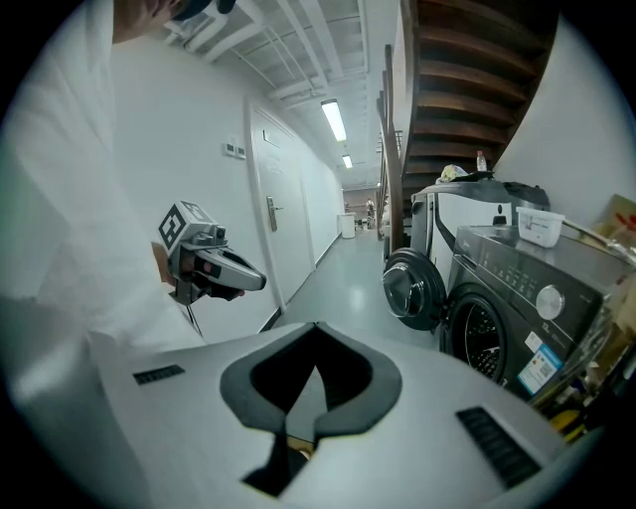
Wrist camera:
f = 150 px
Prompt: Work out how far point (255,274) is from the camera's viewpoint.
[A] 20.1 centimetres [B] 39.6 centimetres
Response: A

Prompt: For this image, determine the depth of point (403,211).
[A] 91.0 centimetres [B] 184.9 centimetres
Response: B

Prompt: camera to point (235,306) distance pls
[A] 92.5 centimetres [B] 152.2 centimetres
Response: A

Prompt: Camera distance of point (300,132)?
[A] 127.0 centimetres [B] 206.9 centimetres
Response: B

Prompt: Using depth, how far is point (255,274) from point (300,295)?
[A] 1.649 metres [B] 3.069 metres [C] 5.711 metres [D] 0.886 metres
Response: A

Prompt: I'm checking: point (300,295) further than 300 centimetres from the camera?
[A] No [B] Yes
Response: A

